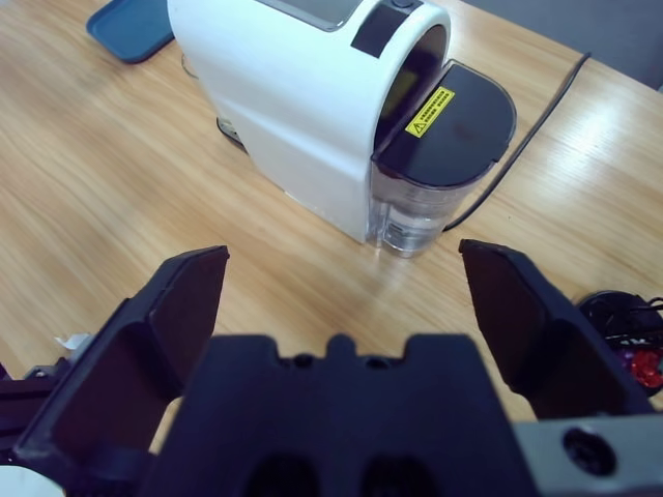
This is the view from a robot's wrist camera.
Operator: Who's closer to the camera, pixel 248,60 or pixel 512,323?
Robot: pixel 512,323
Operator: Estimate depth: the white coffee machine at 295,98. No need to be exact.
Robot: 21 cm
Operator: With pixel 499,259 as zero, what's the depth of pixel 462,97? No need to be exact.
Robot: 12 cm
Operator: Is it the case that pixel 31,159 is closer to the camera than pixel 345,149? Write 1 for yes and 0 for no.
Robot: 0
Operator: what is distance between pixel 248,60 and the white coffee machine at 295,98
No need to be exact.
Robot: 4 cm
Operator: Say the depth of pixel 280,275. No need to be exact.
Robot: 37 cm
